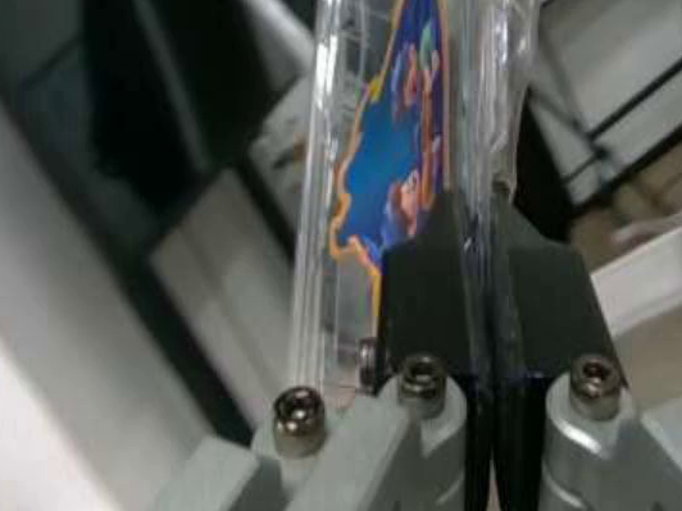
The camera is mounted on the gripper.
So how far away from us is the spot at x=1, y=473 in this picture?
815 millimeters from the camera.

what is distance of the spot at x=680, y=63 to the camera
Depth: 2342 millimeters.

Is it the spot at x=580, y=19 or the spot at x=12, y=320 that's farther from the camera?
Farther: the spot at x=580, y=19

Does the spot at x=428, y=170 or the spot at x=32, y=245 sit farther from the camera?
That's the spot at x=32, y=245.

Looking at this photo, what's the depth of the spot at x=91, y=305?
888 millimeters.

